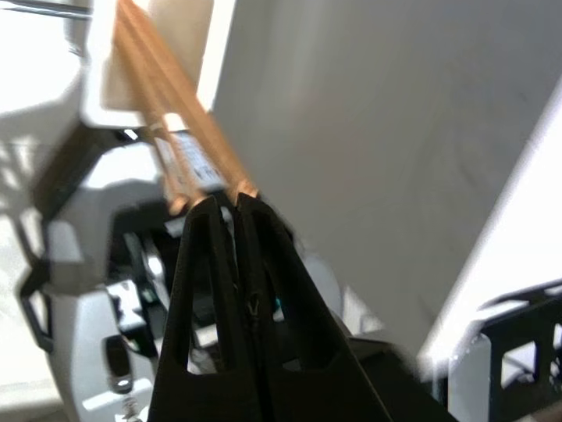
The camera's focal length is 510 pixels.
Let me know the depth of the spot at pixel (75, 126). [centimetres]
approx. 82.5 centimetres

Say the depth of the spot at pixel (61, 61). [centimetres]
approx. 79.0 centimetres

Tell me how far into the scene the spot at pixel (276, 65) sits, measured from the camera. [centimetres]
approx. 29.8 centimetres

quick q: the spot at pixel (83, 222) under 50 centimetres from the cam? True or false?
false

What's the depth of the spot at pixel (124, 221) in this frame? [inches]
approx. 27.6 inches

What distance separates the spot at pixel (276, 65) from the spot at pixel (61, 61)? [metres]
approx. 0.629 metres

